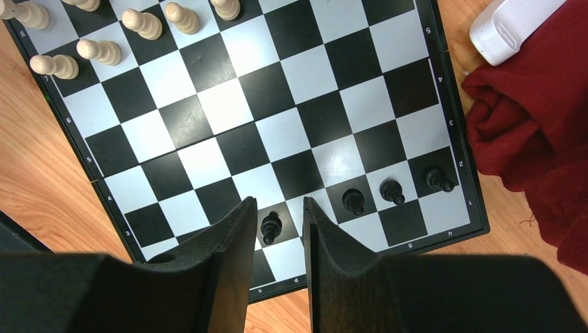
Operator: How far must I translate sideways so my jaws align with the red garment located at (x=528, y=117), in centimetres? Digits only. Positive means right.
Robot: 15.0
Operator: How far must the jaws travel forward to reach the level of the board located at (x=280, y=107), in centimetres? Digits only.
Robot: 8.5
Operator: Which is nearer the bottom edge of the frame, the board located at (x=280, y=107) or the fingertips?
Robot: the fingertips
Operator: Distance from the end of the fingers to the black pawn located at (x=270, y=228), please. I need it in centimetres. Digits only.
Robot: 8.0
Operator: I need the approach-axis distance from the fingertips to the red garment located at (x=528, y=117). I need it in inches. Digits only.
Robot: 2.2
